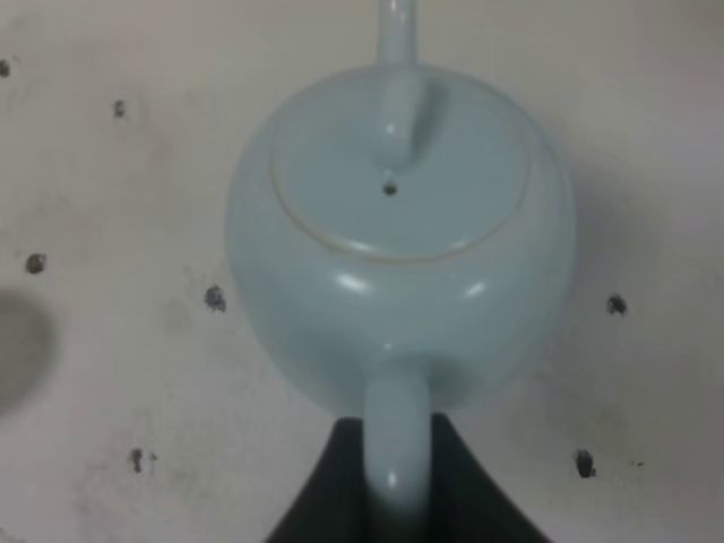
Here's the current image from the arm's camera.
Looking through the camera, the spot at (75, 136) is about thirteen inches away.
Looking through the camera, the spot at (164, 431) is about eleven inches away.
Looking through the camera, the spot at (257, 128) is about thirteen inches away.
Looking through the camera, the spot at (506, 72) is about thirteen inches away.
Looking through the camera, the spot at (677, 315) is about eleven inches away.
Looking through the camera, the spot at (51, 80) is about thirteen inches away.
From the viewpoint of this photo, the spot at (695, 334) is eleven inches away.
